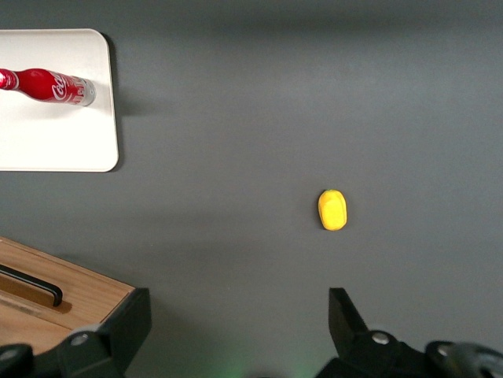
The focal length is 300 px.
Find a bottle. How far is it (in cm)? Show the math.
Position in the image: (52, 85)
Edges: (44, 101), (49, 70)
Size in the image = sqrt((49 - 44)**2 + (101 - 70)**2) = 31 px
Real size ~ 5.1 cm
Depth = focal length * real size / size in the image = 300 * 5.1 / 31 = 49.4 cm
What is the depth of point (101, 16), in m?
0.555
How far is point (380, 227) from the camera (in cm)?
60.6
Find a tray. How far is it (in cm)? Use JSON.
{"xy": [55, 142], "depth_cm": 61.0}
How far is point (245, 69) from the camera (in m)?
0.558
